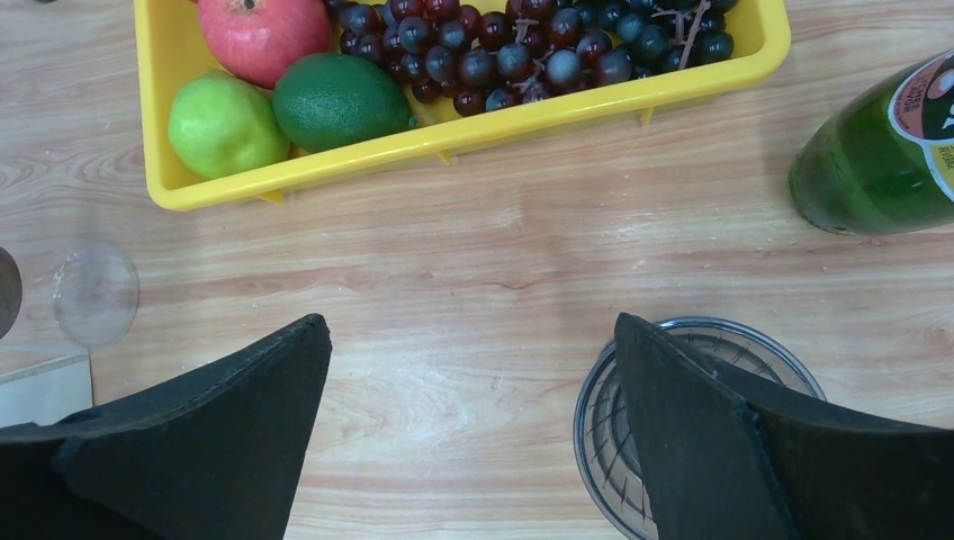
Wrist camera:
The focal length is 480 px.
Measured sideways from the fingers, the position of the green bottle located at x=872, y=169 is 17.2 centimeters right.
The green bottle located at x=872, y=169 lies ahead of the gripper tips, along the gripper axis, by 7.8 centimeters.
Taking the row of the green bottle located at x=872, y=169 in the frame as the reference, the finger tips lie below it.
